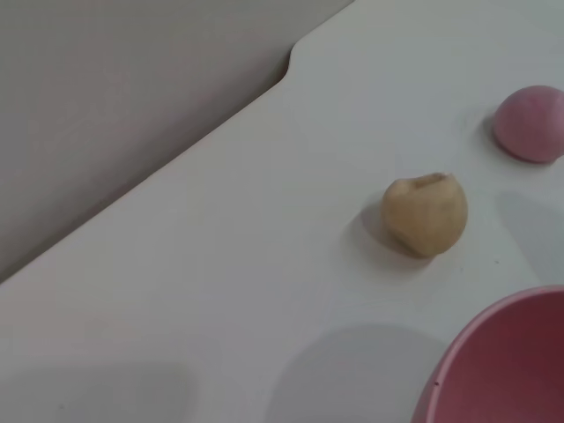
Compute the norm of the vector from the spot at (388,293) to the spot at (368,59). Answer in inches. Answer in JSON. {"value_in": 9.7}
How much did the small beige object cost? Can't tell from the photo
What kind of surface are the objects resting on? They are resting on a smooth, white, flat surface.
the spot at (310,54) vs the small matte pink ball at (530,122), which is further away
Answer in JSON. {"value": "spot at (310,54)"}
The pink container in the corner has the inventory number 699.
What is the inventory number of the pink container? 699
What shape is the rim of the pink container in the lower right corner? Round and curved
